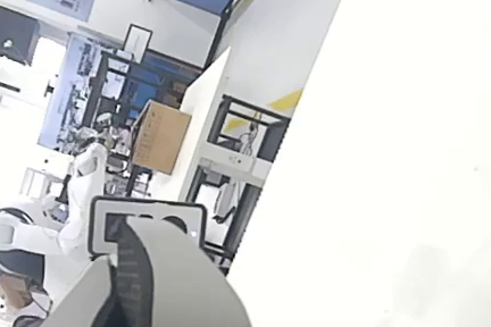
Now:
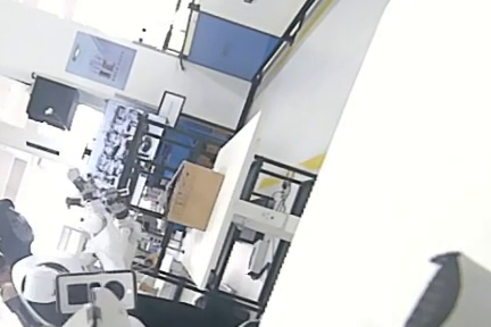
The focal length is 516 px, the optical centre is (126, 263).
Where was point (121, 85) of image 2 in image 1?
[84, 17]
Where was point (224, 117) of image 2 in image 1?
[192, 54]
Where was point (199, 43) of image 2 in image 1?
out of view
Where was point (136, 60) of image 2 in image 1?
out of view
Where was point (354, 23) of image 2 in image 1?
out of view
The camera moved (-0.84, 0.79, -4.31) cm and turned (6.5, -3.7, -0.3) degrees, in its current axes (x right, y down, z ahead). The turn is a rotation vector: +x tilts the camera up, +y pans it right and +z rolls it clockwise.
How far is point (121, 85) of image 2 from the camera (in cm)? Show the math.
Same point in image 1: (84, 17)
Lens distortion: small
With the camera's turn undone = (84, 17) rotated by (-6.5, 3.7, 0.3) degrees = (120, 86)
Parallax in x = 120 − 121 = -1 px, too small to triangulate
Estimated depth ≈ 494.9 cm
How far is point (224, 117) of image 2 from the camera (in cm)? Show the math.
Same point in image 1: (192, 54)
Lens distortion: small
With the camera's turn undone = (192, 54) rotated by (-6.5, 3.7, 0.3) degrees = (224, 118)
Parallax in y = 118 − 117 = 1 px, too small to triangulate
Estimated depth ≈ 498.3 cm
